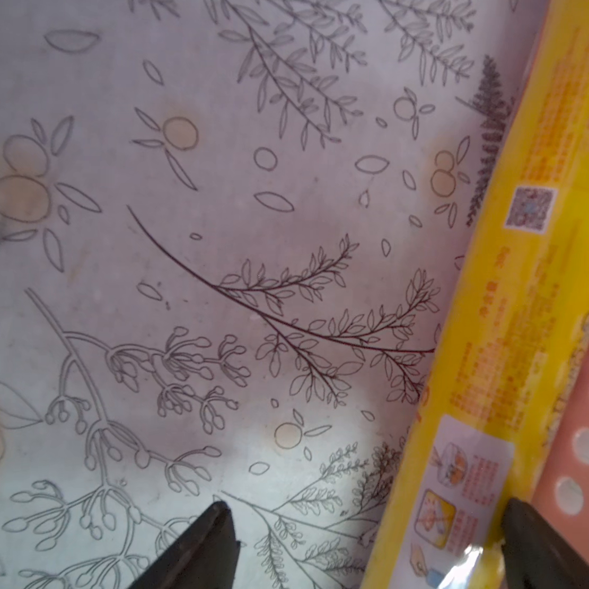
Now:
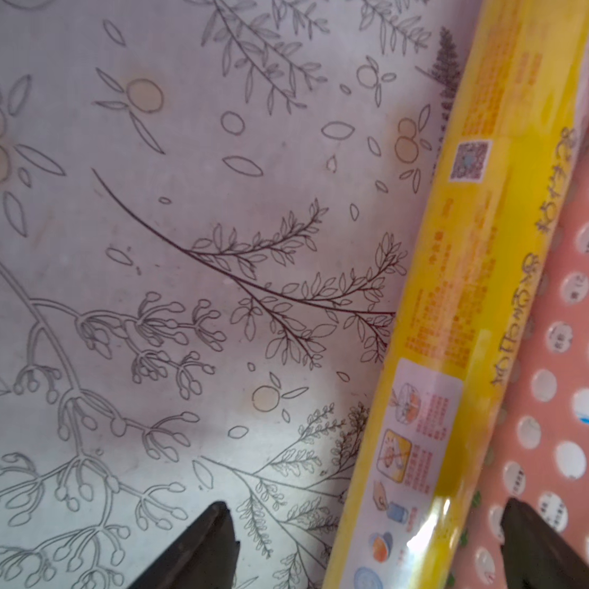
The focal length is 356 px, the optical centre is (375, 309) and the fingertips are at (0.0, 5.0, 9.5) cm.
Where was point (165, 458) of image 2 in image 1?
[186, 491]
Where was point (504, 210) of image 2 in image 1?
[567, 266]
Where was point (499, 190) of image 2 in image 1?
[564, 244]
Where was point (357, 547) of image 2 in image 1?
out of view
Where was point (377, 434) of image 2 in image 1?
[415, 492]
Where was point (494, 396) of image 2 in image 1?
[540, 458]
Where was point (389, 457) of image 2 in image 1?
[429, 520]
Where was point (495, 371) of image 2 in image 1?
[547, 433]
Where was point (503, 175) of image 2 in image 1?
[569, 229]
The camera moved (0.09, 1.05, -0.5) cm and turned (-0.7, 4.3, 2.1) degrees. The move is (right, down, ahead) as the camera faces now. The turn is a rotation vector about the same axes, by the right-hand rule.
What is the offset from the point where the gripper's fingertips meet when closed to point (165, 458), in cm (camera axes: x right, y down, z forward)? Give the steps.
Same point in image 1: (186, 491)
Lens distortion: small
With the camera's turn undone = (186, 491) rotated by (0.7, -4.3, -2.1) degrees = (159, 501)
Shift in y = 501 - 458 = 43 px
Pixels from centre = 501 - 309 = 192 px
Depth = (focal length * move down - pixels from centre * move ahead) / shift = (356 * 1.05 - 192 * (-0.5)) / 43 = (373.8 - (-96)) / 43 = 469.8 / 43 = 10.9 cm
Right of the camera ~ -6.4 cm
Down from the camera ~ 4.3 cm
Offset = (right, down, depth) - fingertips = (-6.4, 4.3, 10.9) - (0.0, 5.0, 9.5) = (-6.4, -0.7, 1.4) cm
Would the fingertips close on that exact spot? no
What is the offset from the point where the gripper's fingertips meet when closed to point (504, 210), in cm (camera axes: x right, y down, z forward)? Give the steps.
Same point in image 1: (567, 266)
Lens distortion: small, but non-square pixels can throw off triangulation
Depth ~ 9.4 cm
Right of the camera = (x - centre x) * depth / focal length = (504 - 375) * 9.4 / 356 = 3.4 cm
Down from the camera = (y - centre y) * depth / focal length = (210 - 309) * 9.4 / 356 = -2.6 cm
Offset = (right, down, depth) - fingertips = (3.4, -2.6, 9.4) - (0.0, 5.0, 9.5) = (3.4, -7.6, -0.1) cm
Would the fingertips close on that exact spot? no
